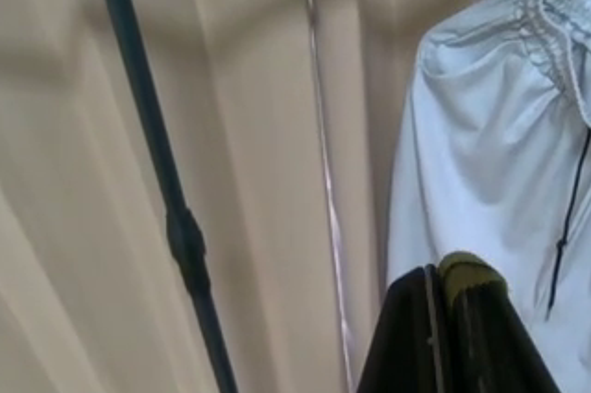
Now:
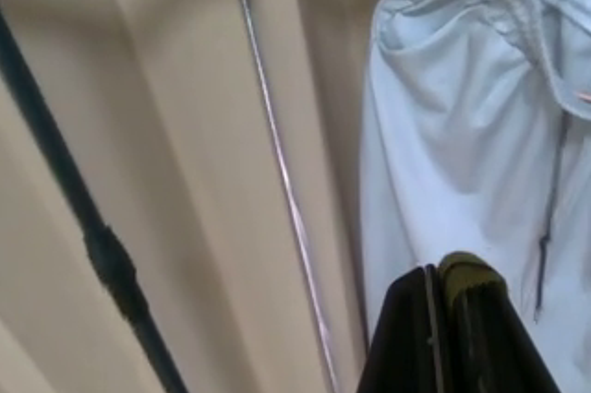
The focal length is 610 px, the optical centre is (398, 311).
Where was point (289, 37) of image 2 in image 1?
[348, 58]
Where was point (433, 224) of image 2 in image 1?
[457, 231]
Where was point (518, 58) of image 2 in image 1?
[547, 85]
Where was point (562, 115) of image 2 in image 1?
[585, 134]
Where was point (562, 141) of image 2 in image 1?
[582, 157]
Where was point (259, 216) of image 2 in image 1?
[299, 217]
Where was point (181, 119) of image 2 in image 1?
[239, 125]
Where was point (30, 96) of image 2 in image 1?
[145, 91]
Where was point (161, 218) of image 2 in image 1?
[209, 215]
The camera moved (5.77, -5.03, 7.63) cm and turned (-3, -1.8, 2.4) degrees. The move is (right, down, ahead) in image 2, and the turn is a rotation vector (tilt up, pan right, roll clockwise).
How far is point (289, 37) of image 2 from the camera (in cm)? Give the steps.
In image 1: (348, 58)
Lens distortion: small
Corrected for the turn = (348, 58) rotated by (3, 1.8, -2.4) degrees = (355, 22)
Disparity in x = 355 - 289 = 66 px
Pixels from centre = 355 - 398 = -43 px
Depth = (focal length * move right - pixels from centre * move ahead) / disparity = (610 * 5.77 - (-43) * 7.63) / 66 = (3519.7 - (-328.09)) / 66 = 3847.79 / 66 = 58.3 cm
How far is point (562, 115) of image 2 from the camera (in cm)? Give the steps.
In image 1: (585, 134)
Lens distortion: small
Corrected for the turn = (585, 134) rotated by (3, 1.8, -2.4) degrees = (601, 88)
Disparity in x = 601 - 562 = 39 px
Pixels from centre = 601 - 398 = 203 px
Depth = (focal length * move right - pixels from centre * move ahead) / disparity = (610 * 5.77 - 203 * 7.63) / 39 = (3519.7 - 1548.89) / 39 = 1970.81 / 39 = 50.5 cm
